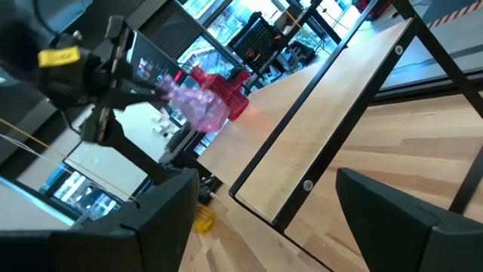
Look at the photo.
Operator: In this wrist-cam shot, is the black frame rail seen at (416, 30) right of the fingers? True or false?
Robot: true
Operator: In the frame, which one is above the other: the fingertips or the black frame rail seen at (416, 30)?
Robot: the black frame rail seen at (416, 30)
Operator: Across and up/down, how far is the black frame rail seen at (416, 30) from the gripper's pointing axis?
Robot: 0.138 m to the right, then 0.068 m up
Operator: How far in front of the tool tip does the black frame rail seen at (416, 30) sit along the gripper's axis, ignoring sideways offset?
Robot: 0.135 m
